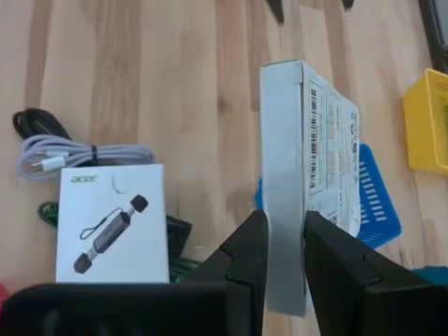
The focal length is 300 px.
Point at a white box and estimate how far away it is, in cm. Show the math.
Pixel: (112, 241)
Endpoints: (58, 223), (165, 223)
Apparent span = 165 - 58 = 107 px
Actual span ≈ 8.4 cm
Distance from the camera = focal length × actual span / apparent span = 300 × 8.4 / 107 = 23.6 cm
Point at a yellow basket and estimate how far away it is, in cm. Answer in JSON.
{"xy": [446, 141], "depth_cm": 49.5}
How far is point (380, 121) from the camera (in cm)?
46.1
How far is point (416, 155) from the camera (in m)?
0.439
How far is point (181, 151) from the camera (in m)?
0.336
